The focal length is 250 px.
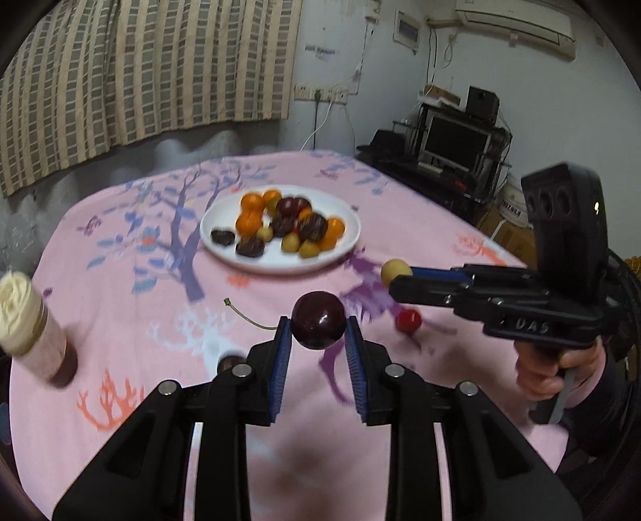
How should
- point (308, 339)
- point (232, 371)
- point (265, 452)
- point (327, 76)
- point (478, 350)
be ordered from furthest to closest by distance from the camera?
point (327, 76) > point (478, 350) > point (265, 452) > point (308, 339) > point (232, 371)

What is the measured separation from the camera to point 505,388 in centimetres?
20.1

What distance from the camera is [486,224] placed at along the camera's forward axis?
3.686ft

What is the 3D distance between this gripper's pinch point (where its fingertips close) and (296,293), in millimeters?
174

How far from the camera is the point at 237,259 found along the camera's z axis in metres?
0.29

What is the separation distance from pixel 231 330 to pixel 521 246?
137.7 centimetres

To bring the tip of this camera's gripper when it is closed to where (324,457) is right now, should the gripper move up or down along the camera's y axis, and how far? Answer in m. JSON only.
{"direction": "down", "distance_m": 0.125}

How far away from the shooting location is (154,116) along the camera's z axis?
2.136ft

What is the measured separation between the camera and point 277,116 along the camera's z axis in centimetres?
93.3

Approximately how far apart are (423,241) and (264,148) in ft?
3.24

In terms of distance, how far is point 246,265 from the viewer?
295 millimetres

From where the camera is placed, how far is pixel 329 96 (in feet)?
3.68

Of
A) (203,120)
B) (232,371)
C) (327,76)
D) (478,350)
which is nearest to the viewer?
(232,371)

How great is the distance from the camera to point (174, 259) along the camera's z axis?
0.32m

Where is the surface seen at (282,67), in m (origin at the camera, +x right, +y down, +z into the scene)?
(-0.148, -0.836, 0.800)

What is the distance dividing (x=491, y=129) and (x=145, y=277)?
1.61 m

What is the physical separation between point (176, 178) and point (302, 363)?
22.32 inches

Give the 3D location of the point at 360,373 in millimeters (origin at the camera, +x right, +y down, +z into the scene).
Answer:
(16, 39, 81)

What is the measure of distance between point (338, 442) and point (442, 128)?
5.621 feet

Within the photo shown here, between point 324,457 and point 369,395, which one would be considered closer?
point 369,395

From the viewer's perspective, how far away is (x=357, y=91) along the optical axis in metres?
1.18

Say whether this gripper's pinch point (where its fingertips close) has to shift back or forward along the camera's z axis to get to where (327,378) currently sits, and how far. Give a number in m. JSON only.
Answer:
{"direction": "forward", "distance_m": 0.090}

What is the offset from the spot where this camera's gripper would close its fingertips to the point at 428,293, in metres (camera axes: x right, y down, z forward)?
(0.067, -0.017, 0.006)

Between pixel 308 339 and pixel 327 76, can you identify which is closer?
pixel 308 339

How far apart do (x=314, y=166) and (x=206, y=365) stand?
0.63 meters

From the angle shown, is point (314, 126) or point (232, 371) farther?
point (314, 126)

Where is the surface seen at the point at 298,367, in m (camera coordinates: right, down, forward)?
(-0.018, 0.102, 0.228)
